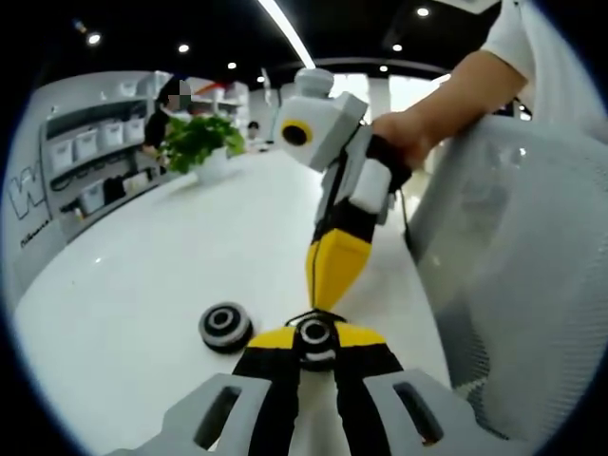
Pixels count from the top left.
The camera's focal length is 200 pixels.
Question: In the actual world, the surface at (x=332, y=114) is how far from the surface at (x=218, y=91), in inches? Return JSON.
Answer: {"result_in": 150.6}

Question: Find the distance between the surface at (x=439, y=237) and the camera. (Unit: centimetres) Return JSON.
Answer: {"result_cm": 20.3}

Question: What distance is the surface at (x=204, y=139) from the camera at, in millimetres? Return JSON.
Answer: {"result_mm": 604}

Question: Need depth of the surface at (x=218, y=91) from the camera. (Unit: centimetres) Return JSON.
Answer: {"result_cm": 262.7}

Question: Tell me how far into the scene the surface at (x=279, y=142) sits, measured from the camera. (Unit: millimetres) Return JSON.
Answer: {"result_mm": 170}

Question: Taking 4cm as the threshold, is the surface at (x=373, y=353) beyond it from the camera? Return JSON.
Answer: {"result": true}

